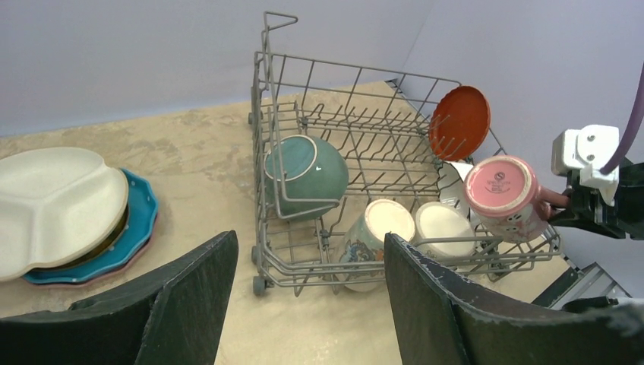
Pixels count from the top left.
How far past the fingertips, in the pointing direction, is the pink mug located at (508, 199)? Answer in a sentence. In the gripper's forward direction, the gap from the tips to the pink mug located at (508, 199) measures 17.1cm.
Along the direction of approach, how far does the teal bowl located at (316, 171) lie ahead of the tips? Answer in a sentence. The remaining forward travel before the fingers are even with the teal bowl located at (316, 171) is 26.9cm.
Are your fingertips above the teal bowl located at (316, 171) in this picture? No.
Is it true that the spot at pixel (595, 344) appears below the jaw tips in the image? Yes.
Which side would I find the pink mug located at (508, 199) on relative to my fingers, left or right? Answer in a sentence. To grasp the pink mug located at (508, 199), the jaws have to slide right.
